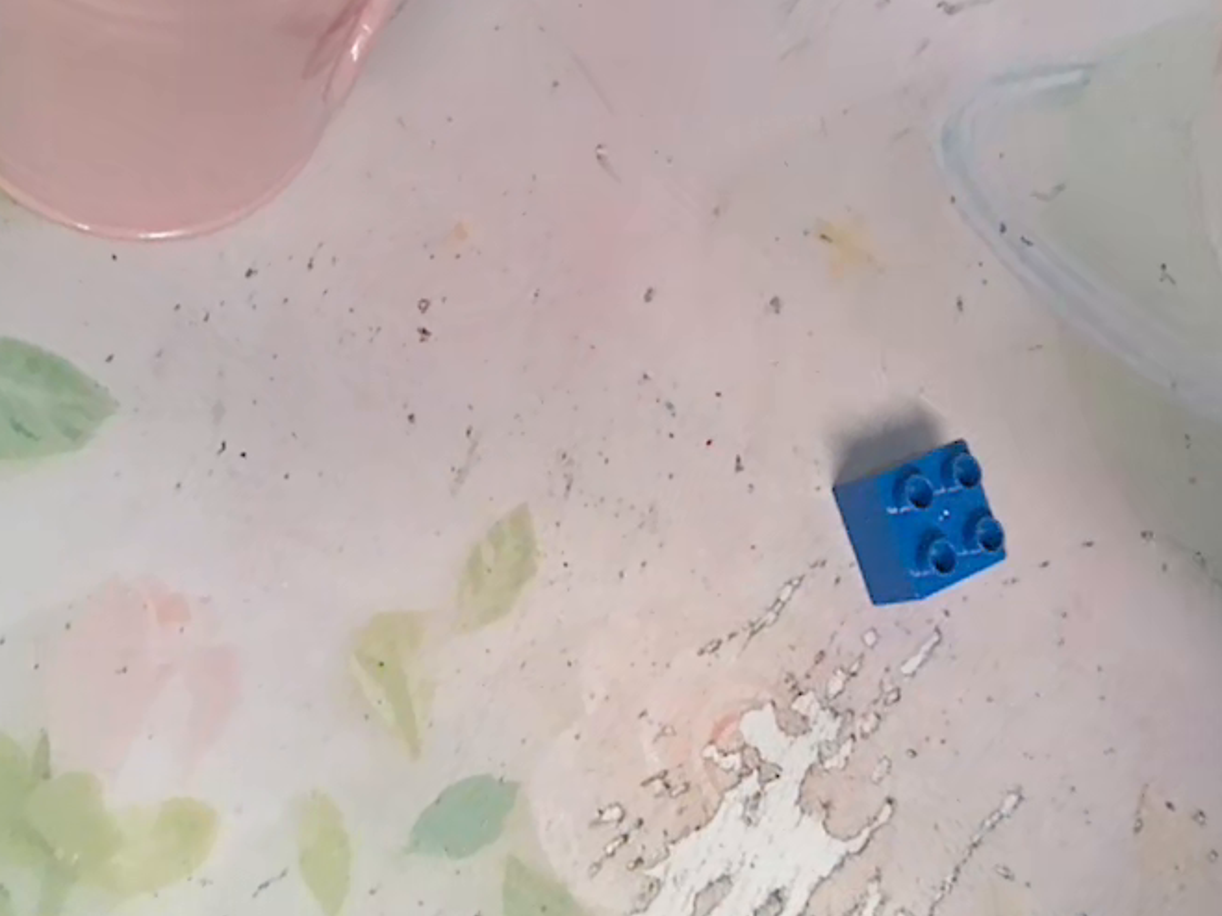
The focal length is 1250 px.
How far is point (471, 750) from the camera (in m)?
0.285
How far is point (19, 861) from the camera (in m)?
0.250
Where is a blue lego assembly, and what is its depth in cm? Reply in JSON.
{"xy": [918, 518], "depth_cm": 31.8}
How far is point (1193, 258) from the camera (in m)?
0.389
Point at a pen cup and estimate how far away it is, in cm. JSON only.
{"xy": [140, 86], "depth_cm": 21.3}
